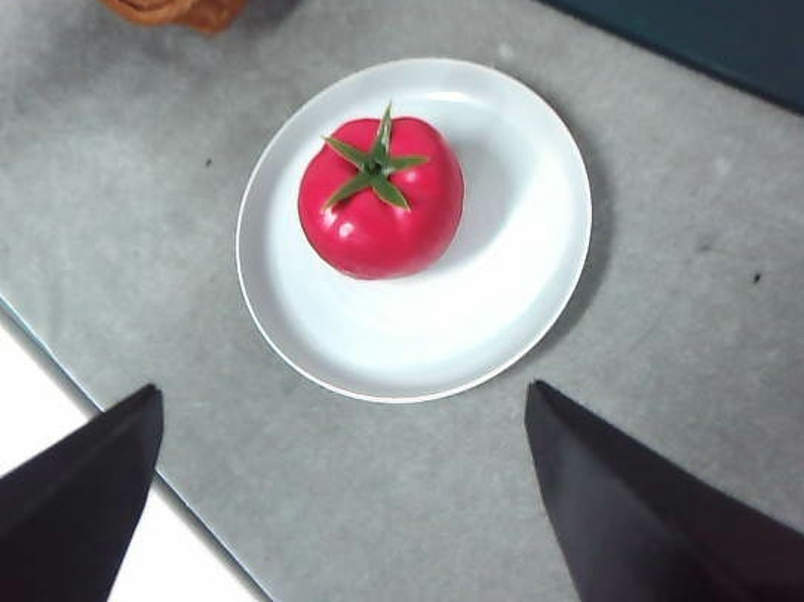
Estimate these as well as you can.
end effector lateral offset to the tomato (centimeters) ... 1.7 right
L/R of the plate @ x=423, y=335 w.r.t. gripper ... right
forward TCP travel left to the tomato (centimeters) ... 17.9
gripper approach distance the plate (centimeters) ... 19.0
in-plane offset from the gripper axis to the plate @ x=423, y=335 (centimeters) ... 3.9 right, 9.1 down
